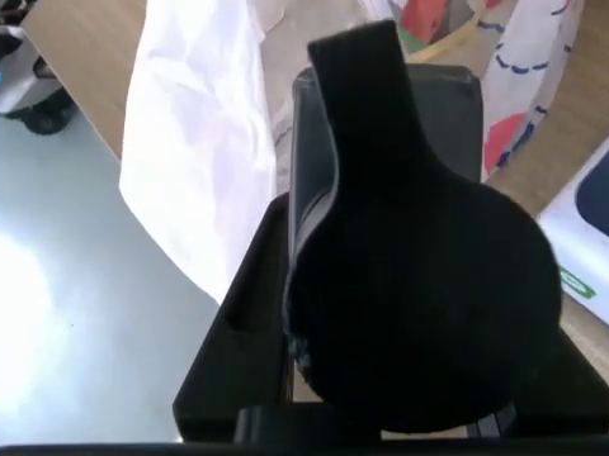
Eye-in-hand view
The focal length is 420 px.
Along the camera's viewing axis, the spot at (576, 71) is 0.20 metres out.
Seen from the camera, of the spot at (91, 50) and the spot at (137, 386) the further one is the spot at (137, 386).
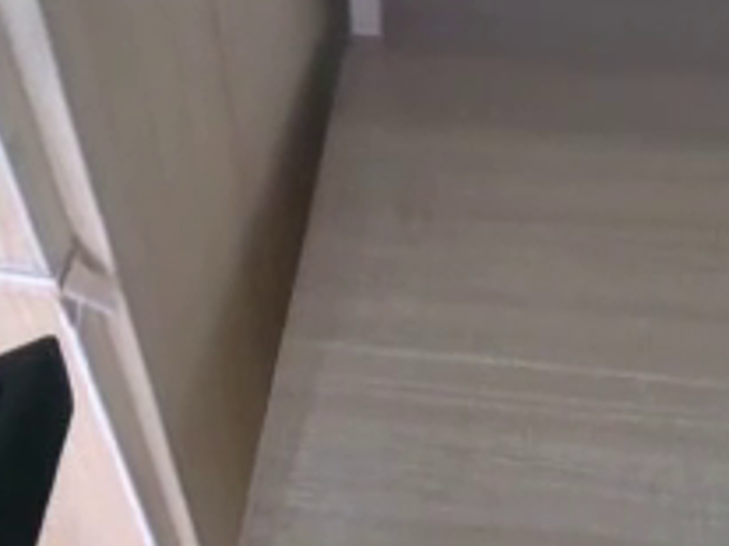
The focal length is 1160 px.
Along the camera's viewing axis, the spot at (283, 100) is 0.55 metres out.
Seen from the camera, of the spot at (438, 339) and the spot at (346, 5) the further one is the spot at (346, 5).
